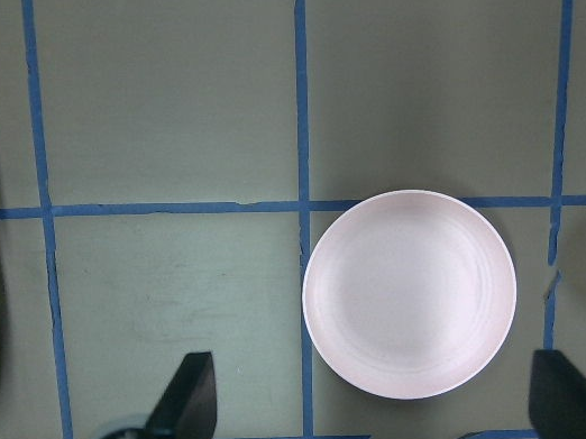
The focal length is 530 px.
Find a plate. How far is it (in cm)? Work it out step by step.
Position in the image: (410, 293)
Edge pixels: (302, 294), (516, 294)
Size in the image = 516 − 302 = 214 px
Real size ≈ 19.9 cm
Distance = focal length × real size ÷ size in the image = 530 × 19.9 ÷ 214 = 49.3 cm
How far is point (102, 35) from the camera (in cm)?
46.6
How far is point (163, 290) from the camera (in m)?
0.503
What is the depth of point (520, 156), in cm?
49.4
